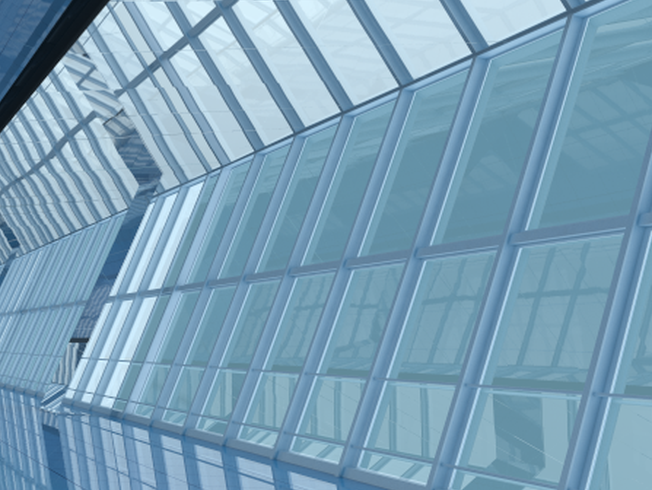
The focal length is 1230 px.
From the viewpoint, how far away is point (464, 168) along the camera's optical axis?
37942mm

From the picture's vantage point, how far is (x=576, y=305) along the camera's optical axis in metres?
39.2

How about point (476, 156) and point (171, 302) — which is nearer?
point (171, 302)

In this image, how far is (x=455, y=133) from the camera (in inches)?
532

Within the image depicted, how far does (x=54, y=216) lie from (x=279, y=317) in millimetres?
15061

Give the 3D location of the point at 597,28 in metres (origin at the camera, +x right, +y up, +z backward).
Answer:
(9.74, 7.68, -43.55)

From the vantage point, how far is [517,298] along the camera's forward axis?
37.4 meters

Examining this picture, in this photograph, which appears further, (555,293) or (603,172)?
(603,172)

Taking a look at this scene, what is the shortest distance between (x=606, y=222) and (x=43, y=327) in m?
27.5

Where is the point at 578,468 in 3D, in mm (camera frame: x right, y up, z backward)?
(1774, -1517, -9168)

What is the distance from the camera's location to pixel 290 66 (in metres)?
13.2

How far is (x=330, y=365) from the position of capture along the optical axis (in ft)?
108

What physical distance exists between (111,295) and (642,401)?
2292cm

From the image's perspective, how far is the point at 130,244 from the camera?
2295 cm

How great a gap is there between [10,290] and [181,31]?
3129cm

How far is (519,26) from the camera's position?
40.3 feet

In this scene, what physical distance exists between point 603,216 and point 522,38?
1139 inches

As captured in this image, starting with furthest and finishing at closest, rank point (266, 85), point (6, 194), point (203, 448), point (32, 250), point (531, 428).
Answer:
point (32, 250) > point (531, 428) > point (6, 194) > point (203, 448) > point (266, 85)

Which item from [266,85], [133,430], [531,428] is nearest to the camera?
[266,85]

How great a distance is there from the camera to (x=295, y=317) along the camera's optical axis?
3382 centimetres

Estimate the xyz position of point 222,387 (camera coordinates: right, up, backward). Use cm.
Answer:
(-269, -355, -3380)

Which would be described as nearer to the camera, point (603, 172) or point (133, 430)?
point (133, 430)

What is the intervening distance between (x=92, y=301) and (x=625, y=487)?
2178cm
